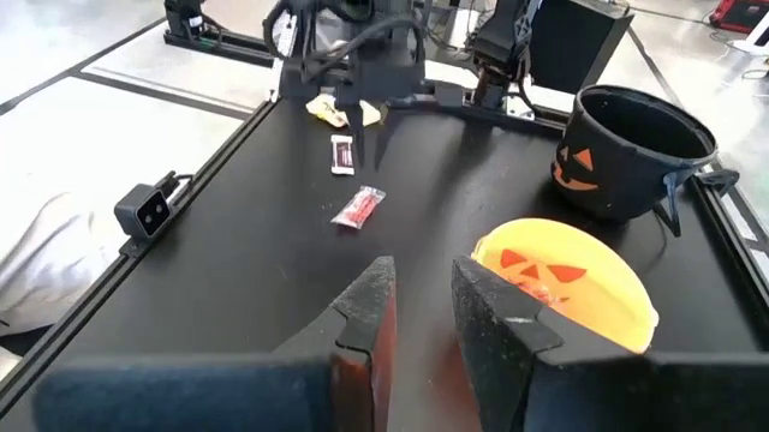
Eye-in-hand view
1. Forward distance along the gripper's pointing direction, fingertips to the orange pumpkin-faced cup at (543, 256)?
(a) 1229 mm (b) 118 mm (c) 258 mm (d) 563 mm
(c)
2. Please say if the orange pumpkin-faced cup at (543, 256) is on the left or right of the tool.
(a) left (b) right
(b)
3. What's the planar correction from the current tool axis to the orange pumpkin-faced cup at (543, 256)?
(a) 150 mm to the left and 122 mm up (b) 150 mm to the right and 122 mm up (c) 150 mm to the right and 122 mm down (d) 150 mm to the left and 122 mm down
(c)
